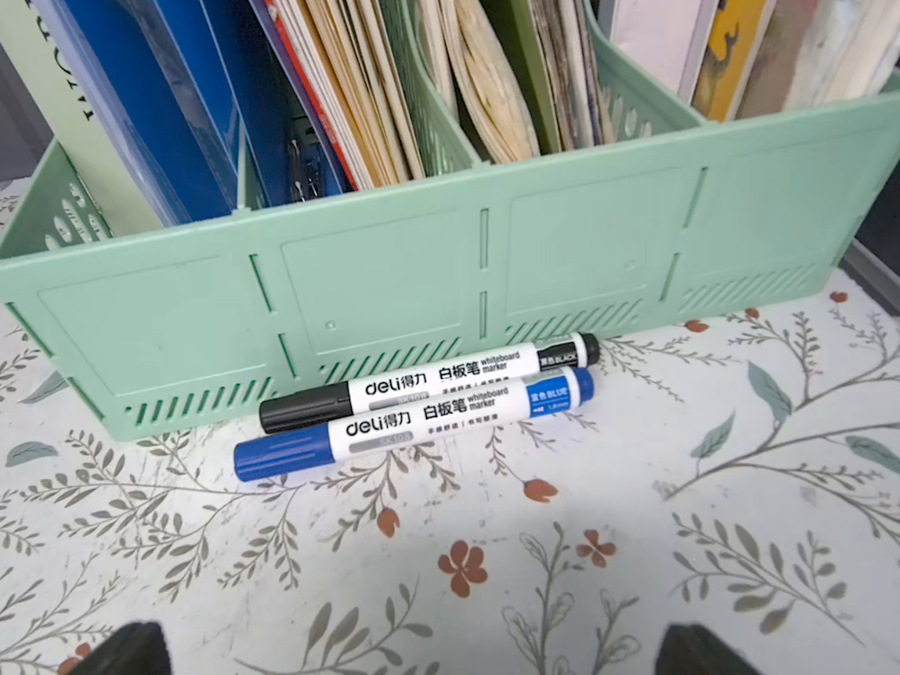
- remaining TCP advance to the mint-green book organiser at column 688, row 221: 14.2 centimeters
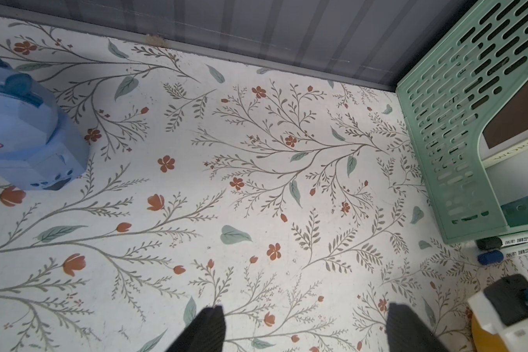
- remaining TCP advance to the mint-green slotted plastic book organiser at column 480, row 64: 28.1 centimeters
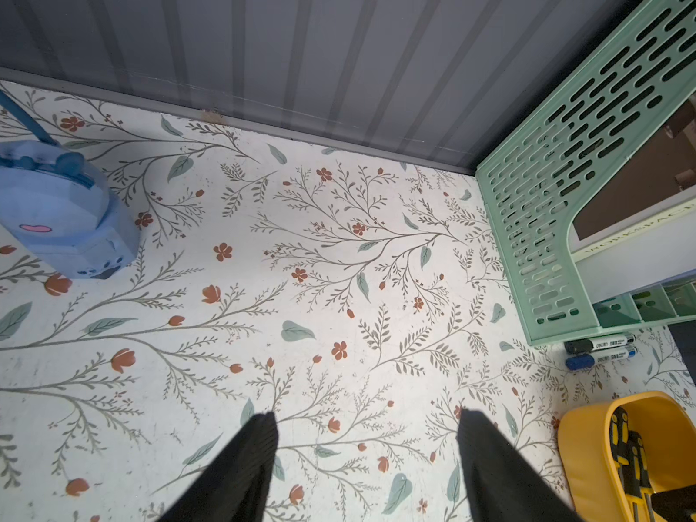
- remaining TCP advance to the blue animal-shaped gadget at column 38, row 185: 9.5 centimeters
